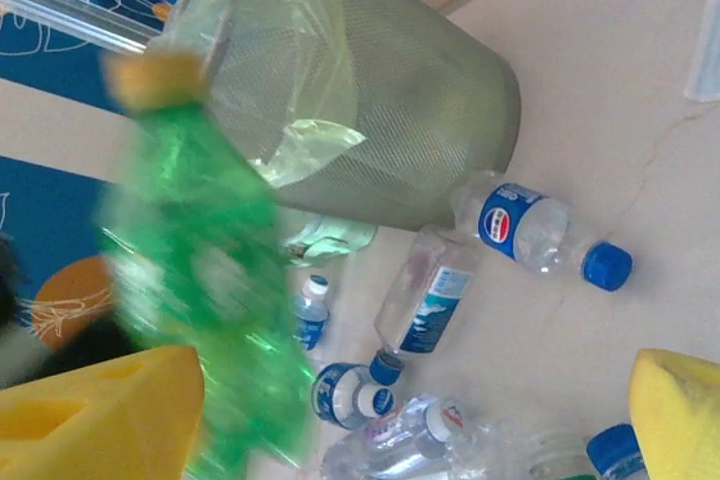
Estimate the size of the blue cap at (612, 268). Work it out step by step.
Actual size ≈ 3.0 cm
Opposite edges: (587, 256), (628, 277)
Size in pixels = √((628 − 587)² + (277 − 256)²) = 46 px
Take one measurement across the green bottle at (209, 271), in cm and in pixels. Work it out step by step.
Actual size ≈ 5.6 cm
Opposite edges: (117, 291), (281, 256)
Size in pixels = √((281 − 117)² + (291 − 256)²) = 168 px
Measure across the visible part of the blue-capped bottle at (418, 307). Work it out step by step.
Actual size ≈ 6.2 cm
Opposite edges: (389, 292), (448, 323)
Size in pixels = √((448 − 389)² + (323 − 292)²) = 67 px
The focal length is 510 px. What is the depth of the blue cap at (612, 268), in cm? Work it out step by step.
Depth = focal length × actual size / size in pixels = 510 × 3.0 / 46 = 33.3 cm
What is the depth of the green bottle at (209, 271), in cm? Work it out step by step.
Depth = focal length × actual size / size in pixels = 510 × 5.6 / 168 = 17.0 cm
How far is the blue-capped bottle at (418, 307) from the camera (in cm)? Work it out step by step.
Depth = focal length × actual size / size in pixels = 510 × 6.2 / 67 = 47.2 cm
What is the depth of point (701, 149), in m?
0.335
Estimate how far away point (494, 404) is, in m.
0.414
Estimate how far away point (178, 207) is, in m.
0.165
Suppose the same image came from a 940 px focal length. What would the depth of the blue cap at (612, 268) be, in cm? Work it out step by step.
Depth = focal length × actual size / size in pixels = 940 × 3.0 / 46 = 61.3 cm
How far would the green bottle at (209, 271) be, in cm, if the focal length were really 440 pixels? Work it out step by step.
Depth = focal length × actual size / size in pixels = 440 × 5.6 / 168 = 14.7 cm
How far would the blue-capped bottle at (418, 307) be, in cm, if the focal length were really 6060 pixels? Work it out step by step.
Depth = focal length × actual size / size in pixels = 6060 × 6.2 / 67 = 560.8 cm
